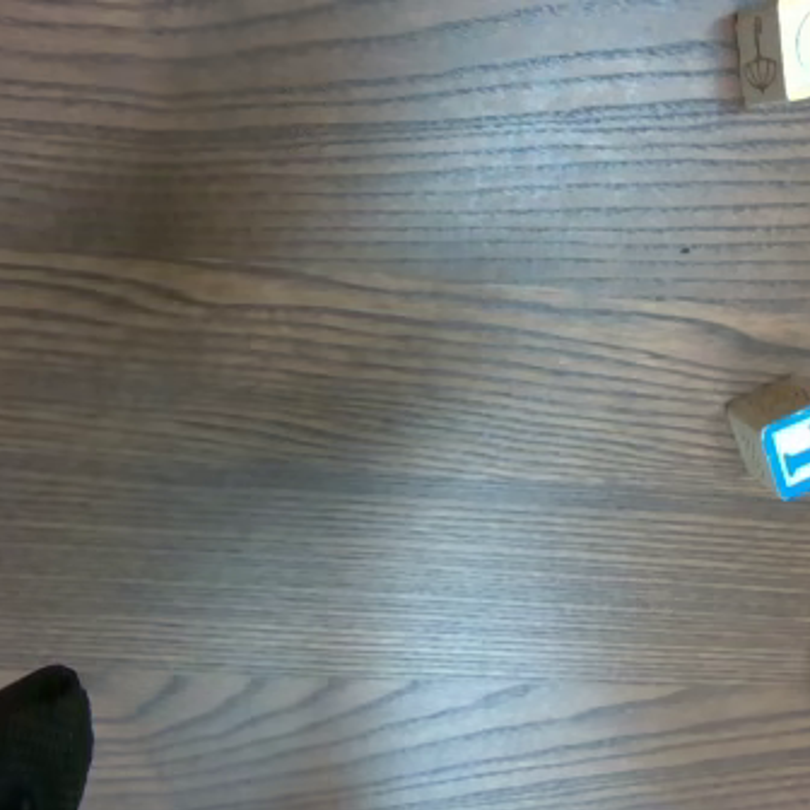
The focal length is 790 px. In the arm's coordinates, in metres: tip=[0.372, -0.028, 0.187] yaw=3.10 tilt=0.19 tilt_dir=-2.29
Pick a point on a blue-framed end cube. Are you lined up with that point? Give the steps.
Blue-framed end cube: at (806, 442)
Spot straight below the gripper: (417, 364)
Offset right in the image ≈ 0.135 m
Offset up in the image ≈ -0.022 m
Image right, in the arm's axes = (cos(yaw), sin(yaw)) = (cos(3.10), sin(3.10)) = (-0.999, 0.042)
Image up, in the arm's axes = (-sin(yaw), cos(yaw)) = (-0.042, -0.999)
Move = offset right × image right + offset up × image up = 0.135 × (-0.999, 0.042) + (-0.022) × (-0.042, -0.999) = (-0.134, 0.028) m
Target = tip + move = (0.372, -0.028) + (-0.134, 0.028) = (0.238, 0.000) m
Distance to move = √((-0.134)² + 0.028²) = 0.137 m
Lined up (within 0.02 m)? 0.137 ≥ 0.02, so no
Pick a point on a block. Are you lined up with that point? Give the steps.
Block: at (806, 37)
Spot straight below the gripper: (417, 364)
Offset right in the image ≈ 0.116 m
Offset up in the image ≈ 0.106 m
Image right, in the arm's axes = (cos(yaw), sin(yaw)) = (cos(3.10), sin(3.10)) = (-0.999, 0.042)
Image up, in the arm's axes = (-sin(yaw), cos(yaw)) = (-0.042, -0.999)
Move = offset right × image right + offset up × image up = 0.116 × (-0.999, 0.042) + 0.106 × (-0.042, -0.999) = (-0.120, -0.101) m
Target = tip + move = (0.372, -0.028) + (-0.120, -0.101) = (0.252, -0.129) m
Distance to move = √((-0.120)² + (-0.101)²) = 0.157 m
Lined up (within 0.02 m)? 0.157 ≥ 0.02, so no
